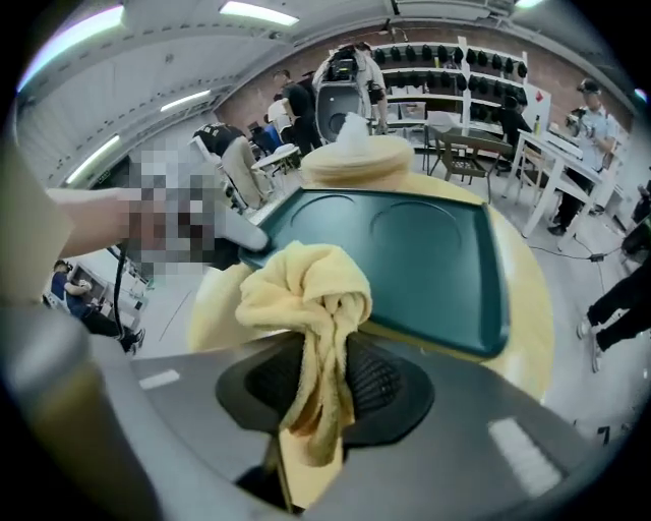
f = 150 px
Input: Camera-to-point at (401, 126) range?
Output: about 2.04 m
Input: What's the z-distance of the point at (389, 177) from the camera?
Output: about 0.26 m
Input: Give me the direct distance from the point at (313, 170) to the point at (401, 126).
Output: about 3.06 m
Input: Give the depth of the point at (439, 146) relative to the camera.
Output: about 1.20 m
